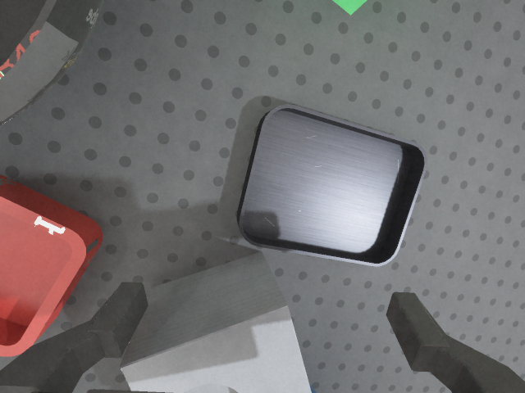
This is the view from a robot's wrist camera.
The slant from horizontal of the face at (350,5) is 90°.
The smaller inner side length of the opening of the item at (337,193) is 7.5 centimetres.
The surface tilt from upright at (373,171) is 90°.
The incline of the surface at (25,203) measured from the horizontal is 89°.
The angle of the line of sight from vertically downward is 16°.
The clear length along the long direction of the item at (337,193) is 10.0 centimetres.
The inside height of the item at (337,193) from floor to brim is 1.2 centimetres.
